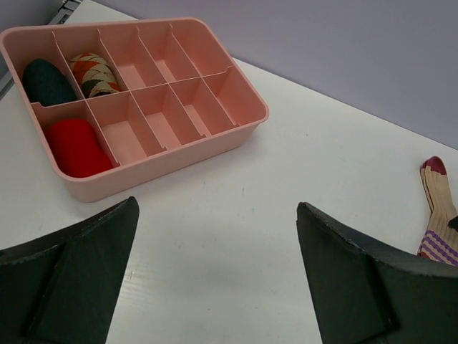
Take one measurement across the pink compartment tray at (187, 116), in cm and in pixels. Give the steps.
Physical size ≈ 24.0 cm
Edges: (112, 22), (169, 172)
Size in pixels = √((169 - 112)² + (172 - 22)²) = 160 px
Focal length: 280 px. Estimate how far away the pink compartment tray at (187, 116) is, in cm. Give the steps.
Distance = focal length × physical size / size in pixels = 280 × 24.0 / 160 = 42.0 cm
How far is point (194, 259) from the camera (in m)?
0.373
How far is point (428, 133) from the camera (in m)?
0.724
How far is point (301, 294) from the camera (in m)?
0.400
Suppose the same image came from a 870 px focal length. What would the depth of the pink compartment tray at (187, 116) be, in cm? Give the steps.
Distance = focal length × physical size / size in pixels = 870 × 24.0 / 160 = 130.5 cm
